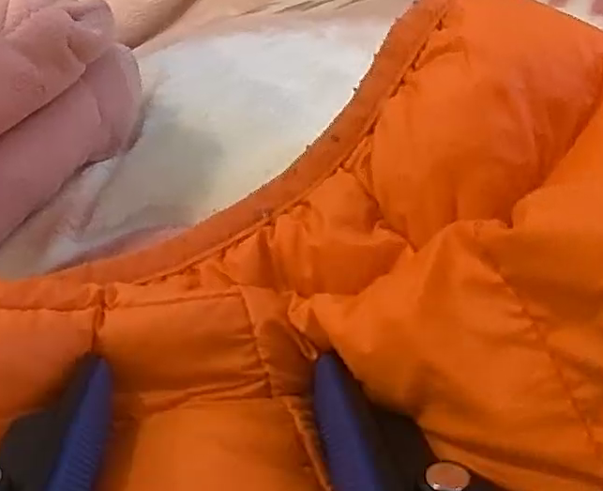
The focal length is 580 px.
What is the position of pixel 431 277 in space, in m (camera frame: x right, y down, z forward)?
(0.024, 0.006, 0.103)

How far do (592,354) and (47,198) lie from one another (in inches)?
7.69

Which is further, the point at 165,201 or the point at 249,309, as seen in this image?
the point at 165,201

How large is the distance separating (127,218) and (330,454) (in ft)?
0.456

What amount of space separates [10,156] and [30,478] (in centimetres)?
15.5

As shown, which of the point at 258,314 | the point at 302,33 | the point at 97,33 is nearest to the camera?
the point at 258,314

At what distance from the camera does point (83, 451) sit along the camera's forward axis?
3.34 inches

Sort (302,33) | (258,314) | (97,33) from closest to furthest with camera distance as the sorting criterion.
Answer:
(258,314), (97,33), (302,33)

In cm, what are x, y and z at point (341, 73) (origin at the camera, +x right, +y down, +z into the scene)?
(1.9, -7.4, 24.3)

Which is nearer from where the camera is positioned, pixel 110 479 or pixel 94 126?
pixel 110 479

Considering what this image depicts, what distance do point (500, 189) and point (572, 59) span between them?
0.124ft

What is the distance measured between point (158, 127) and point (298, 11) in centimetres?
13.9

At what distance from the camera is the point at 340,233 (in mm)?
122

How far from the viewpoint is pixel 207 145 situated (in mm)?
228

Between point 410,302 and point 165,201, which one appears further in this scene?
point 165,201

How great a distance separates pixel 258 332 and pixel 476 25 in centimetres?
8.5

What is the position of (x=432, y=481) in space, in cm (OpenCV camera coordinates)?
(2.0, 3.3, 7.6)

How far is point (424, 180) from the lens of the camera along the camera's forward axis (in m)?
0.116

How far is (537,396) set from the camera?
0.286 feet

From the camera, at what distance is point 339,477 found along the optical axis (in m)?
0.090

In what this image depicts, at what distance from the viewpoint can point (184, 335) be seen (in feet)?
0.360

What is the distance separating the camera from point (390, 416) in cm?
9.4

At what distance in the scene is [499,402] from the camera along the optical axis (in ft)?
0.292
